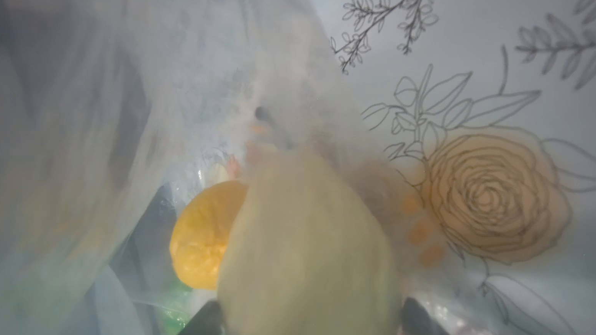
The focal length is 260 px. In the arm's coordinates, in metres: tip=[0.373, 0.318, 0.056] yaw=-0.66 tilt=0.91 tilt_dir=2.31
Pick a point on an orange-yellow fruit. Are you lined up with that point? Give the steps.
Orange-yellow fruit: pixel (200, 234)
Where the gripper would land, going straight down: (382, 263)
Offset right in the image ≈ -0.071 m
Offset up in the image ≈ 0.002 m
Image right, in the arm's axes = (cos(yaw), sin(yaw)) = (cos(-0.66), sin(-0.66)) = (0.790, -0.613)
Image up, in the arm's axes = (-sin(yaw), cos(yaw)) = (0.613, 0.790)
Move = offset right × image right + offset up × image up = -0.071 × (0.790, -0.613) + 0.002 × (0.613, 0.790) = (-0.055, 0.045) m
Goal = tip + move = (0.373, 0.318) + (-0.055, 0.045) = (0.318, 0.363) m
Distance to move = √((-0.055)² + 0.045²) = 0.071 m
Lined up (within 0.02 m)? 0.071 ≥ 0.02, so no
